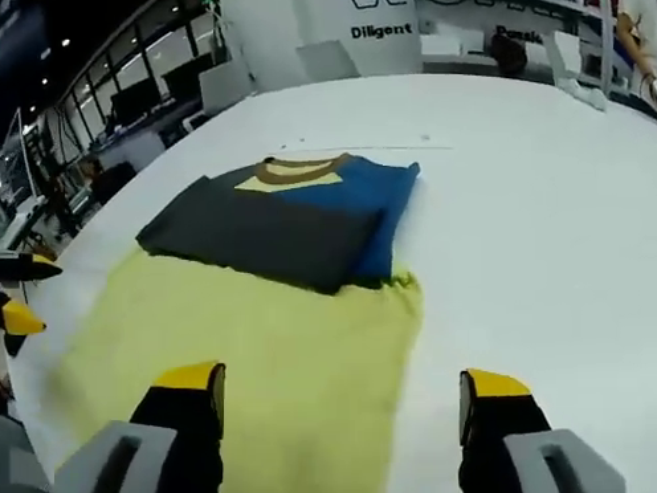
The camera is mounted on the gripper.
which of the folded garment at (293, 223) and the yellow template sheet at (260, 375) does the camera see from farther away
The folded garment.

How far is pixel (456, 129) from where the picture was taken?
38.6 cm.

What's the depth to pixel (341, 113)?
53.8 cm.

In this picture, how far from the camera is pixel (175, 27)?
245.1 cm.

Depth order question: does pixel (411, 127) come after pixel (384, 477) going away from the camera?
Yep.

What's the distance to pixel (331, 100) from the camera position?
65.2 cm.

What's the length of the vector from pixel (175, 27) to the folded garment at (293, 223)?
417.5 cm.

